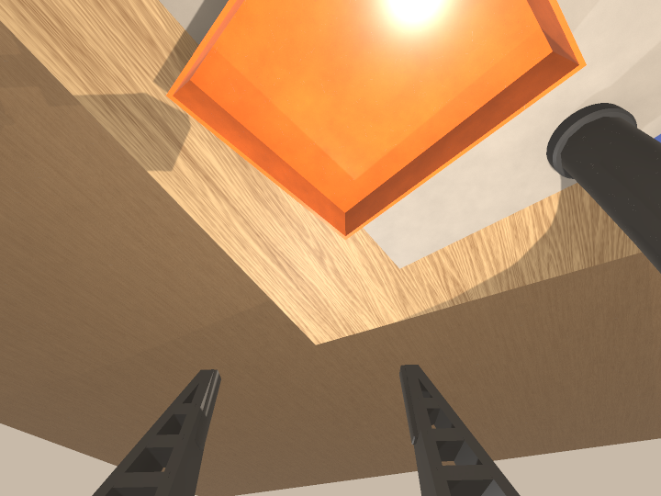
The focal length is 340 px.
Operator: Which has more distance from the camera: the bin at x=369, y=90 or the spot at pixel x=93, y=168?
Robot: the spot at pixel x=93, y=168
Operator: Work out how far the spot at pixel x=262, y=143 is from the camera's viewpoint. A rough figure will do.
Robot: ~43 centimeters
Operator: How far off is the spot at pixel x=55, y=126 from whoever took this picture? A rough figure will do.
Robot: ~137 centimeters
Operator: How far back from the lens is the spot at pixel x=435, y=185? A rough figure will do.
Robot: ~47 centimeters
Operator: How far away does the spot at pixel x=118, y=317 sit from the point where this was shot? A rough figure will do.
Robot: ~220 centimeters
Operator: Out of the spot at pixel x=118, y=339 and the spot at pixel x=228, y=227, which one is the farther away?
Robot: the spot at pixel x=118, y=339
